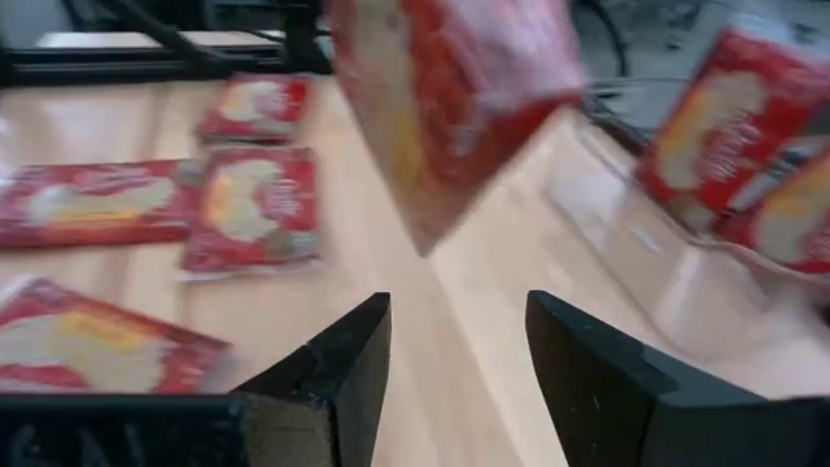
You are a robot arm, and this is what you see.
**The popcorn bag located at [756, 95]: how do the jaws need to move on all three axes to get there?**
right 27.8 cm, up 4.4 cm, forward 27.7 cm

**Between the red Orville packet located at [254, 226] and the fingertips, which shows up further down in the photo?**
the fingertips

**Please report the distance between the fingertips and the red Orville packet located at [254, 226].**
around 28.0 cm

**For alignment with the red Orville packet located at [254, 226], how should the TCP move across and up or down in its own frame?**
left 14.5 cm, down 5.9 cm

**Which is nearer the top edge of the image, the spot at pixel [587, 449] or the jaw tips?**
the jaw tips

